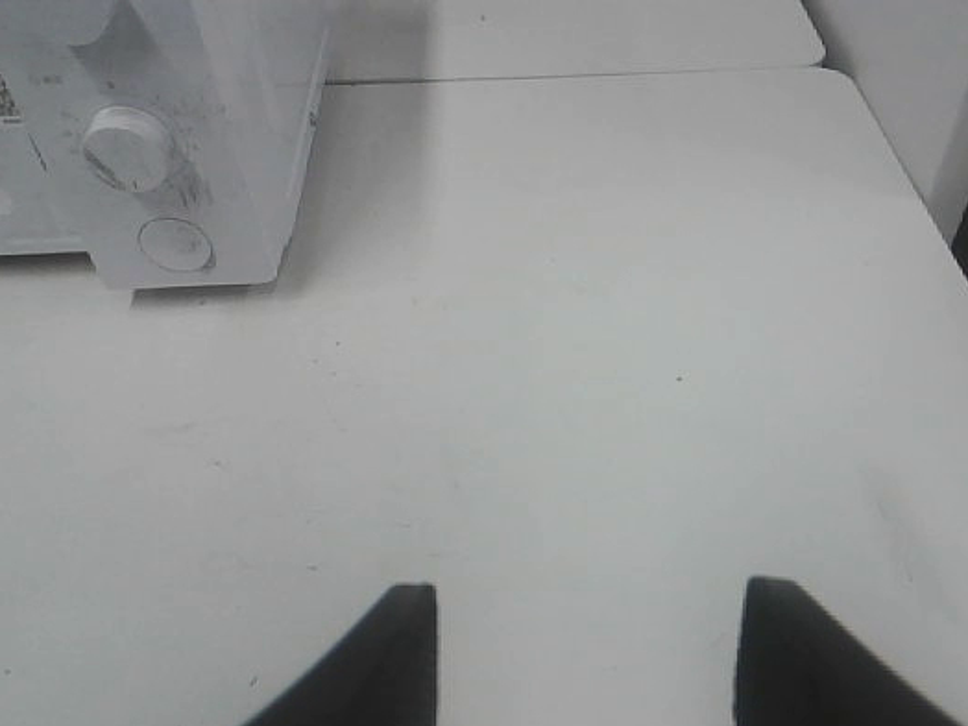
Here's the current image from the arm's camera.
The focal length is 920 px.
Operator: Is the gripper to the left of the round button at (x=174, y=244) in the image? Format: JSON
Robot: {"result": false}
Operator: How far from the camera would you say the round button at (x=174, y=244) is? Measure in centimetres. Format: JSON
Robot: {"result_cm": 48.8}
